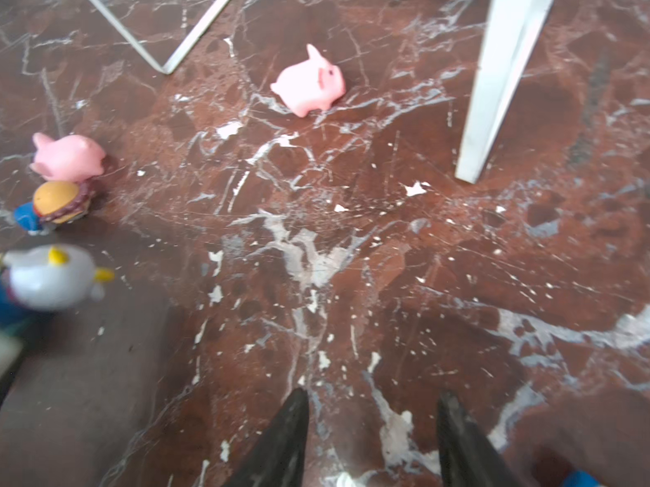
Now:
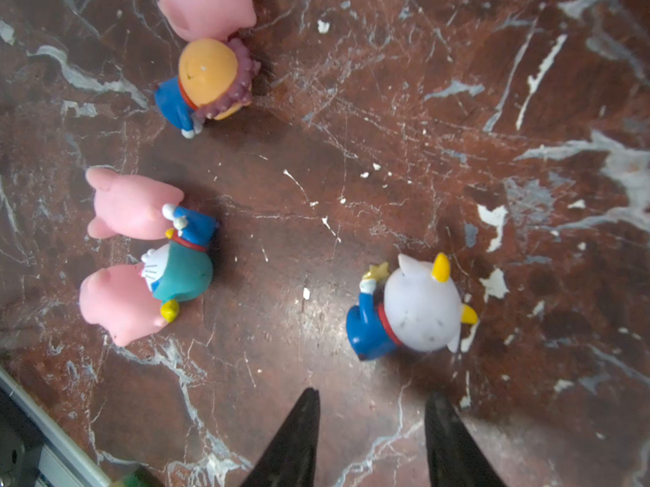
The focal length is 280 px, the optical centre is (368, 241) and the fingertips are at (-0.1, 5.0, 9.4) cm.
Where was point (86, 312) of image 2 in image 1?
out of view
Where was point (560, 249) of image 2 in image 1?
[247, 267]
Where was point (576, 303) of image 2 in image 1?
[255, 295]
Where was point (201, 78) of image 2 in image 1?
[47, 199]
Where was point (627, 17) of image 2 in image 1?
[270, 163]
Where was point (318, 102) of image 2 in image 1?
[131, 209]
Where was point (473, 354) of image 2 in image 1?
[203, 342]
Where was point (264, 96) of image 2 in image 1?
[99, 210]
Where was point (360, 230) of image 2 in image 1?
[144, 278]
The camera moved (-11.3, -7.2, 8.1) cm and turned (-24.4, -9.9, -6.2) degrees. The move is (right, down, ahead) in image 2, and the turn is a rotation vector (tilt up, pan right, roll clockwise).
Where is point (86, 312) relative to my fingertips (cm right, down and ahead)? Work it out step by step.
Same point in image 1: out of view, so can't triangulate
Depth: about 14.0 cm
Right of the camera: about -14.2 cm
Down from the camera: about 3.3 cm
From the fingertips = (right, down, depth) - fingertips = (-14.2, 3.3, 14.0) - (-0.1, 5.0, 9.4) = (-14.1, -1.7, 4.6) cm
Would closing now pinch that exact spot? no
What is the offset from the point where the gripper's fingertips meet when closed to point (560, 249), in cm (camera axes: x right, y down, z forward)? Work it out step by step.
Same point in image 1: (247, 267)
Lens distortion: small
Without the rotation = (247, 267) rotated by (24.4, 9.9, 6.2) degrees = (300, 135)
Disparity in x = 300 - 560 = -260 px
Pixels from centre = 300 - 368 = -68 px
Depth = (focal length * move right - pixels from centre * move ahead) / disparity = (280 * (-11.3) - (-68) * 8.1) / (-260) = (-3164 - (-550.8)) / (-260) = -2613.2 / (-260) = 10.1 cm
Right of the camera = (x - centre x) * depth / focal length = (560 - 368) * 10.1 / 280 = 6.9 cm
Down from the camera = (y - centre y) * depth / focal length = (249 - 241) * 10.1 / 280 = 0.3 cm
From the fingertips = (right, down, depth) - fingertips = (6.9, 0.3, 10.1) - (-0.1, 5.0, 9.4) = (7.0, -4.7, 0.7) cm
Would closing now pinch that exact spot? no
